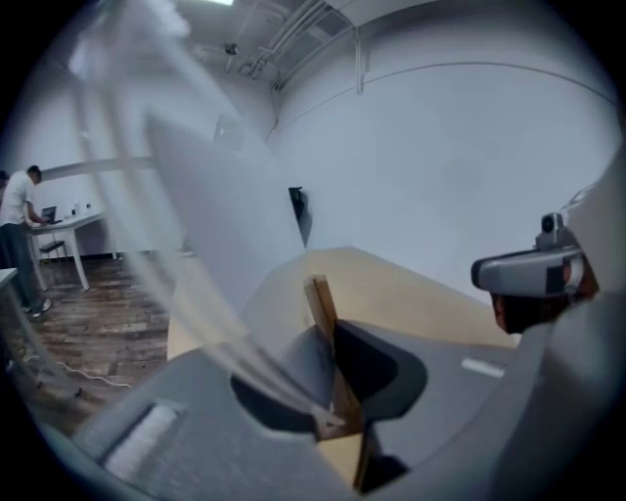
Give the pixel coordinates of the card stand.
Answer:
(320, 300)

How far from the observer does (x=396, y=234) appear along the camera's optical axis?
0.823m

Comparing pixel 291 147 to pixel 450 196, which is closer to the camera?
pixel 450 196

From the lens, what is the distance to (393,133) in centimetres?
75.1

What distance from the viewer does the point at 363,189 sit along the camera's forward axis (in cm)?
97.8

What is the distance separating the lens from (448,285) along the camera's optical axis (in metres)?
0.605

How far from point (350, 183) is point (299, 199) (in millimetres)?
667

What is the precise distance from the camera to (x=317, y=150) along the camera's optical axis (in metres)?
1.304

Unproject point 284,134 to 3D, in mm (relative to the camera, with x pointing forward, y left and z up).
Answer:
(1776, 484, 1634)

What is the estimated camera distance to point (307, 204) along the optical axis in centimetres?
146.4

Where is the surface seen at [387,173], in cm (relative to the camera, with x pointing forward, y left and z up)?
(82.8, -44.2, 47.7)

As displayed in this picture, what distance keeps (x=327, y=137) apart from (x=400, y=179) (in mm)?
859

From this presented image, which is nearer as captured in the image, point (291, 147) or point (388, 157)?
point (388, 157)

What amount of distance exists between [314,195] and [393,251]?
2.970ft

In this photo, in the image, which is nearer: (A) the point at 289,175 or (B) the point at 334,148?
(B) the point at 334,148

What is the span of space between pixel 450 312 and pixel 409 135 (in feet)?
3.155

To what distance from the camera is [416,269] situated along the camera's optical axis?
2.429 feet

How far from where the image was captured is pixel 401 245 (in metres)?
0.803
